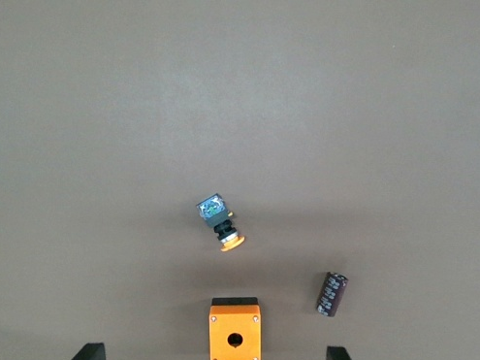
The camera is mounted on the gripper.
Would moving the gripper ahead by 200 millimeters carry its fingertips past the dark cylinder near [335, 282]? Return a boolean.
False
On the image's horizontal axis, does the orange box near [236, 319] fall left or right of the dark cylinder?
Left
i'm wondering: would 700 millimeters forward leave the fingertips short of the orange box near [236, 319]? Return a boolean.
False
